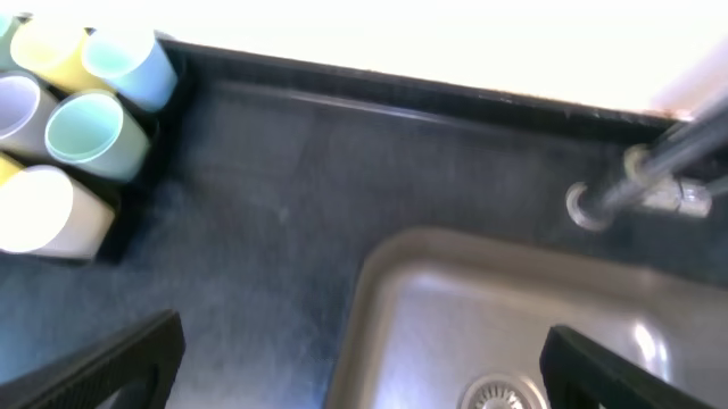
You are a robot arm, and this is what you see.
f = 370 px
The left/right displacement of the faucet at x=648, y=181 relative to the tool tip is 224 mm right.
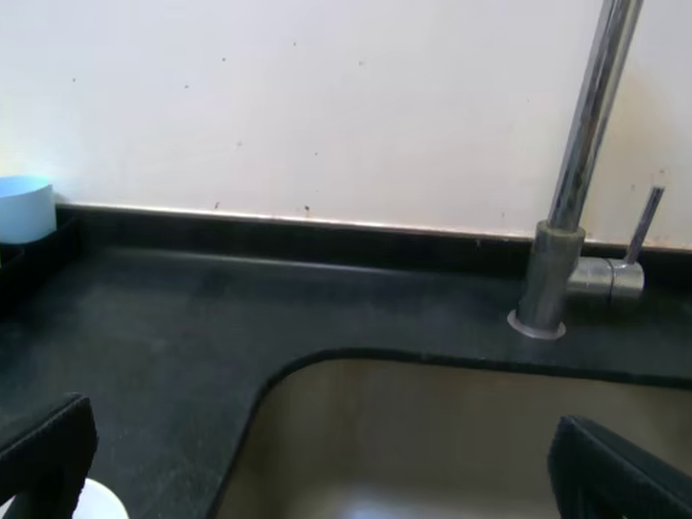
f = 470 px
The left/right displacement of the faucet at x=578, y=172 relative to the tool tip is 181 mm right.
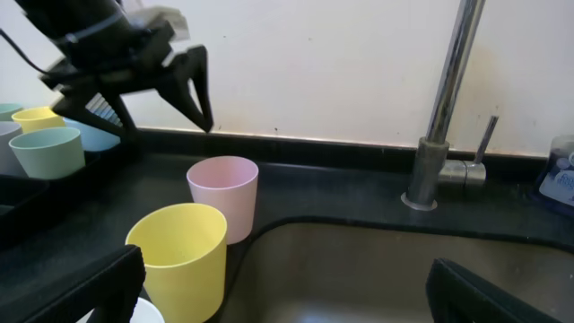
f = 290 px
The left/right displacement of the pink cup relative to the tool tip is 65 mm left.
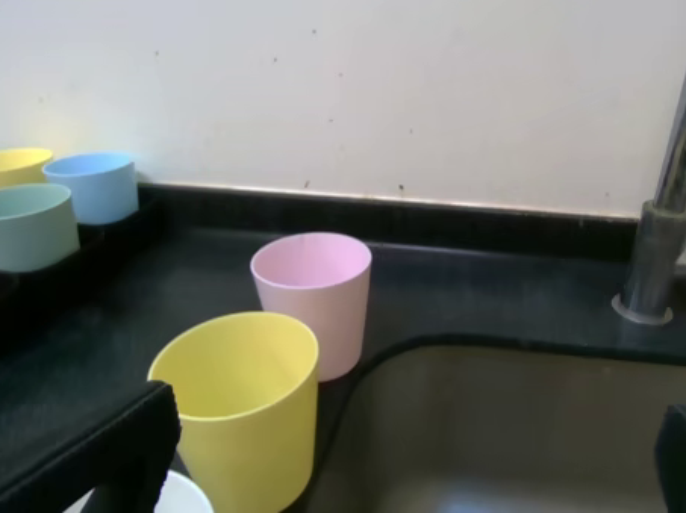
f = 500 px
The left/right displacement of the tap at x=685, y=150 relative to the tool tip is 180 mm right.
